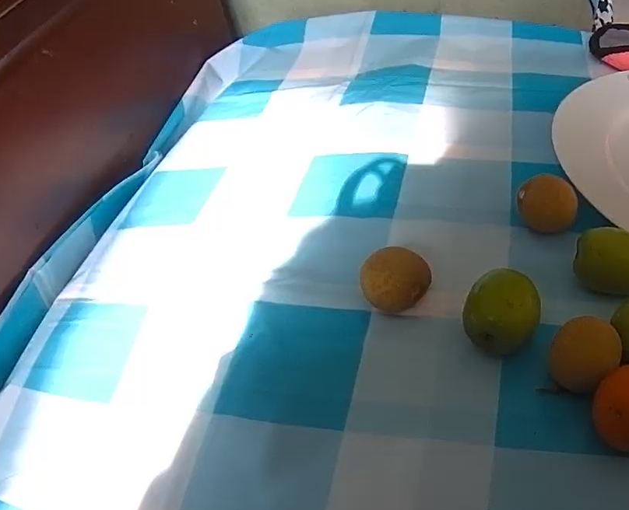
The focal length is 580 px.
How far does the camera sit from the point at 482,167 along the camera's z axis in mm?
302

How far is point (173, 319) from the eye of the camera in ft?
0.888

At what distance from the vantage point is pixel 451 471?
189 mm

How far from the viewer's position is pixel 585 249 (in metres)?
0.220

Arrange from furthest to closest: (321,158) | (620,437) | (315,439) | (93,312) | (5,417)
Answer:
(321,158)
(93,312)
(5,417)
(315,439)
(620,437)

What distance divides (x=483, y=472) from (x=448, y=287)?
86 mm

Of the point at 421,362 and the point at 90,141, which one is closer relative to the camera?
the point at 421,362

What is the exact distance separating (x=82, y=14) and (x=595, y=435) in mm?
351

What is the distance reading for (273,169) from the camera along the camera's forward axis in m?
0.340

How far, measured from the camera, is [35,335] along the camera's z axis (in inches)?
11.34

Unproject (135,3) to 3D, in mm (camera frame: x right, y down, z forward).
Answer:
(-124, -180, 366)

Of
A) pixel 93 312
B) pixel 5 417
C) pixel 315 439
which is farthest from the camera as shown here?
pixel 93 312

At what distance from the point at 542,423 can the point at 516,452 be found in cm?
1.5

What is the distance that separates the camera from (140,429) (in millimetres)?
231

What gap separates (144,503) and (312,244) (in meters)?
0.143

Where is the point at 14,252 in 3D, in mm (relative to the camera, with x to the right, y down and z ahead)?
(-163, -9, 288)

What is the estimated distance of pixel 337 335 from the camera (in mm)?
241

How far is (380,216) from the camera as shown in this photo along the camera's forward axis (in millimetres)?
287

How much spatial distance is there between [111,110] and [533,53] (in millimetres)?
297

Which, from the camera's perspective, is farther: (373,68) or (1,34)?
(373,68)

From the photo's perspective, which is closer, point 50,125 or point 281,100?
point 50,125

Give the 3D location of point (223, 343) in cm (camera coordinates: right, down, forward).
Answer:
(-4.0, 3.8, 25.3)

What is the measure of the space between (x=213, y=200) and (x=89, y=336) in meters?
0.104
